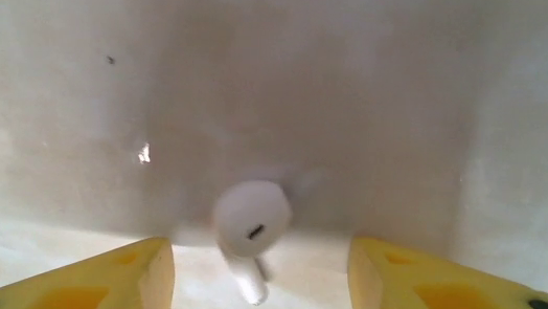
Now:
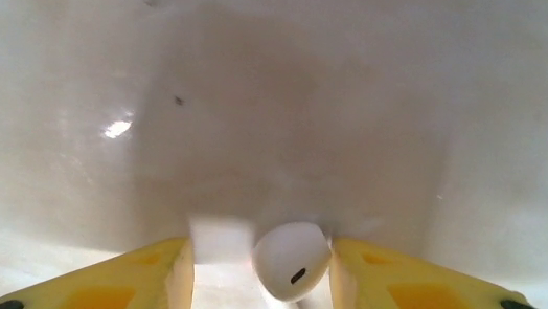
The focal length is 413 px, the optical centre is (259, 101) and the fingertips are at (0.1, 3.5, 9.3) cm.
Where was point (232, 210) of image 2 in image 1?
[178, 168]
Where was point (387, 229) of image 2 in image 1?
[333, 181]
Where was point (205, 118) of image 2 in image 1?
[137, 76]
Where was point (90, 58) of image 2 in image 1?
[28, 26]
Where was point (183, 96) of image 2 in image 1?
[114, 55]
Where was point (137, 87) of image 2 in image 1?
[72, 51]
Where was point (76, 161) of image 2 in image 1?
[30, 130]
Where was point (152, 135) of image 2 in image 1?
[91, 97]
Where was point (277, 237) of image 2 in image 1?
[233, 195]
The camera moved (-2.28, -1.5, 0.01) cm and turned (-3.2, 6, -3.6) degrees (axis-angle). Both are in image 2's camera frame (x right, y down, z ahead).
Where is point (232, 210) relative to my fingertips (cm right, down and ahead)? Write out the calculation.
Match in image 1: (178, 168)
Lens distortion: small
With the camera's turn undone = (178, 168) rotated by (3.2, -6, 3.6) degrees = (129, 139)
Disparity in x = 129 - 232 = -103 px
Pixels from centre = 129 - 259 = -130 px
Depth = (focal length * move right - pixels from centre * move ahead) / disparity = (413 * (-2.28) - (-130) * 0.01) / (-103) = (-941.64 - (-1.3)) / (-103) = -940.34 / (-103) = 9.1 cm
Right of the camera = (x - centre x) * depth / focal length = (232 - 259) * 9.1 / 413 = -0.6 cm
Down from the camera = (y - centre y) * depth / focal length = (210 - 101) * 9.1 / 413 = 2.4 cm
Offset = (right, down, depth) - fingertips = (-0.6, 2.4, 9.1) - (0.1, 3.5, 9.3) = (-0.7, -1.1, -0.2) cm
Between the fingers? maybe
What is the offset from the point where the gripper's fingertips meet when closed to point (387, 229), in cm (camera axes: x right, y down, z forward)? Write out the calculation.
Match in image 1: (333, 181)
Lens distortion: small
With the camera's turn undone = (333, 181) rotated by (3.2, -6, 3.6) degrees = (284, 159)
Disparity in x = 284 - 387 = -103 px
Pixels from centre = 284 - 259 = 25 px
Depth = (focal length * move right - pixels from centre * move ahead) / disparity = (413 * (-2.28) - 25 * 0.01) / (-103) = (-941.64 - 0.25) / (-103) = -941.89 / (-103) = 9.1 cm
Right of the camera = (x - centre x) * depth / focal length = (387 - 259) * 9.1 / 413 = 2.8 cm
Down from the camera = (y - centre y) * depth / focal length = (229 - 101) * 9.1 / 413 = 2.8 cm
Offset = (right, down, depth) - fingertips = (2.8, 2.8, 9.1) - (0.1, 3.5, 9.3) = (2.7, -0.7, -0.2) cm
Between the fingers? maybe
